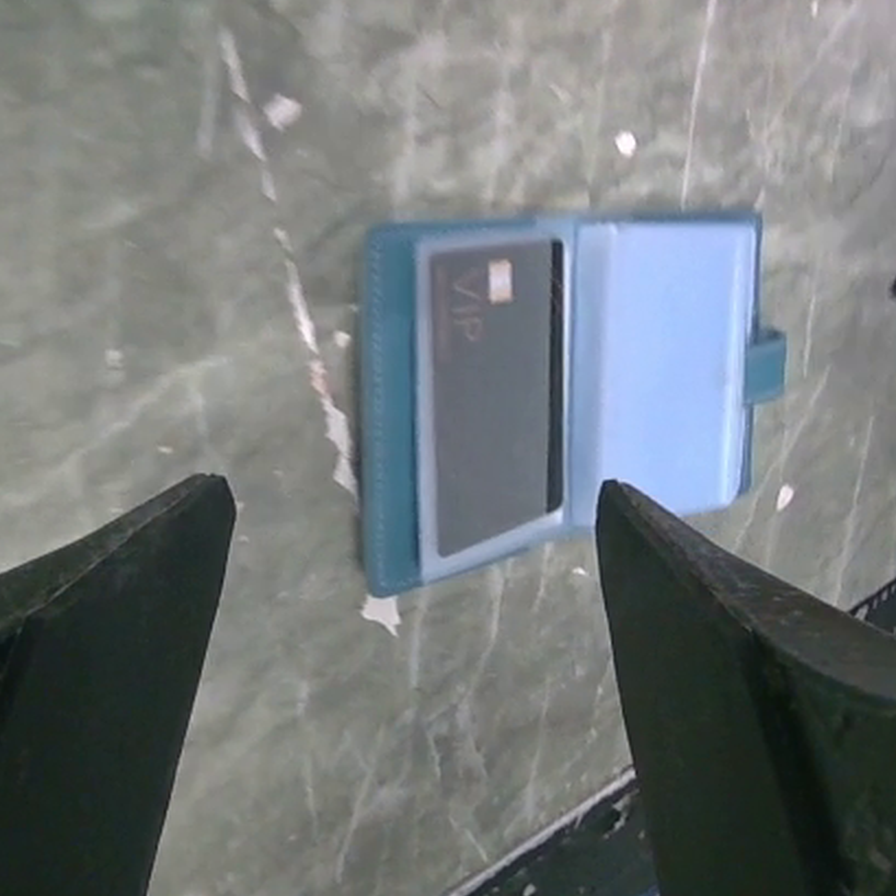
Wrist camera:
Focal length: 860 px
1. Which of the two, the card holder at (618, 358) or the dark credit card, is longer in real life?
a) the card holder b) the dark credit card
a
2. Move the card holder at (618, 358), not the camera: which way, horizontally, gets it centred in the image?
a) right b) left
b
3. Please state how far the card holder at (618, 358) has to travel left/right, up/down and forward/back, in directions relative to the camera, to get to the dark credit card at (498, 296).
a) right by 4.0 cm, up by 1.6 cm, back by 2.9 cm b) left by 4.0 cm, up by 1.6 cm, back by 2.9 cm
b
